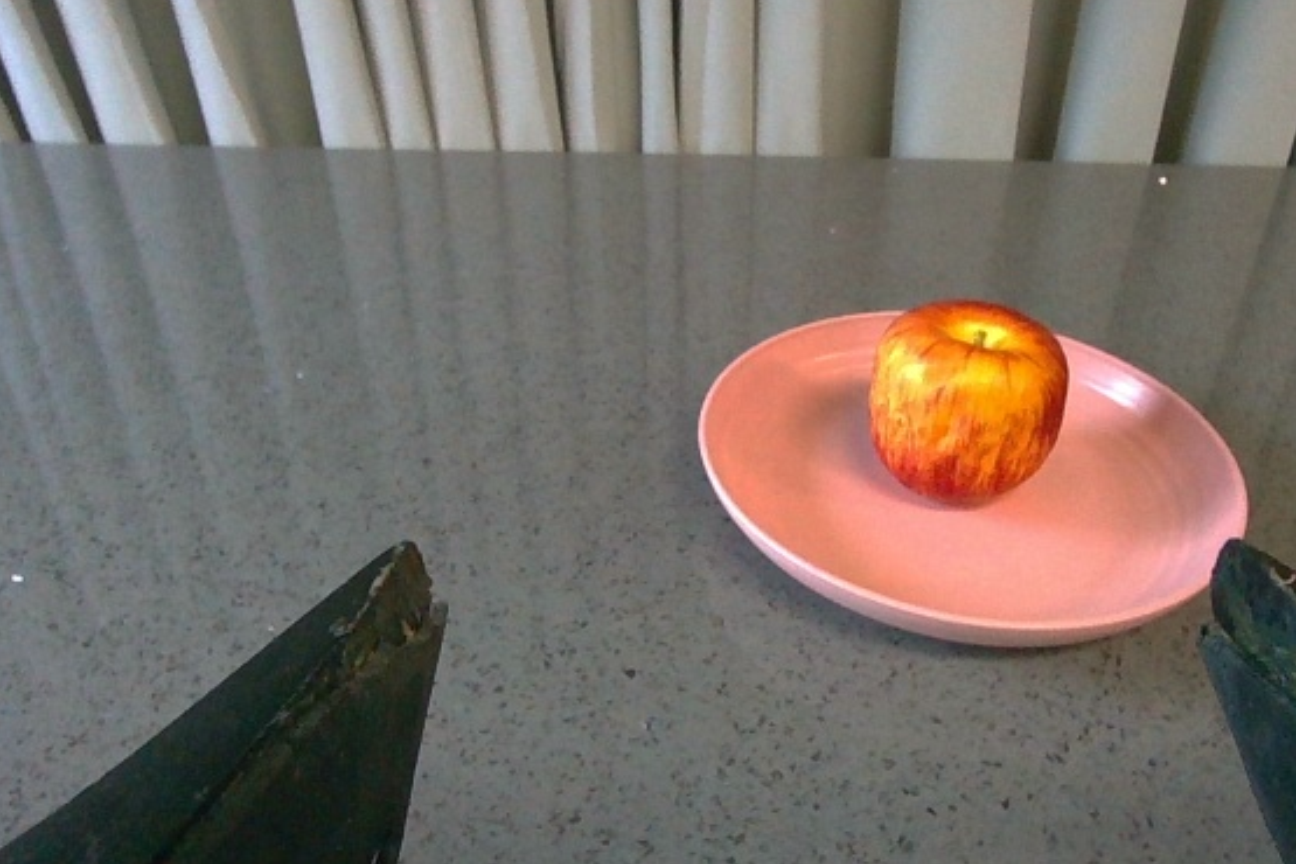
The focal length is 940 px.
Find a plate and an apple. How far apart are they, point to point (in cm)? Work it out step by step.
Plate: pixel (1072, 568), depth: about 31.5 cm
Apple: pixel (967, 398), depth: about 30.8 cm
Gap across the image: about 6.9 cm
Depth gap = 31.5 - 30.8 = 0.7 cm
Total distance = sqrt(gap across the image^2 + depth gap^2) = sqrt(6.9^2 + 0.7^2) = 6.9 cm
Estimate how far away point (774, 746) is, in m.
0.26
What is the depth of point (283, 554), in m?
0.32
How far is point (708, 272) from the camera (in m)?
0.54
